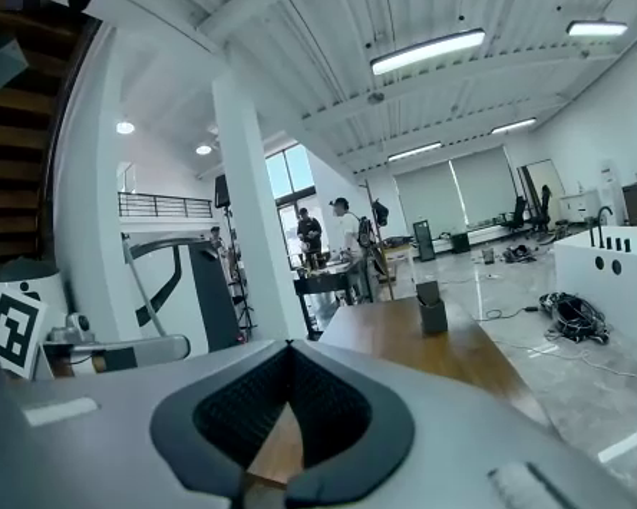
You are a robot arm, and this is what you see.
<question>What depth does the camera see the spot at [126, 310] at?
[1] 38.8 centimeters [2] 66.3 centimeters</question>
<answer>2</answer>
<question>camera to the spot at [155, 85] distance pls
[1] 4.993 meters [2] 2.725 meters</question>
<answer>2</answer>
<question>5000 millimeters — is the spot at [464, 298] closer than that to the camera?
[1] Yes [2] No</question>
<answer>1</answer>
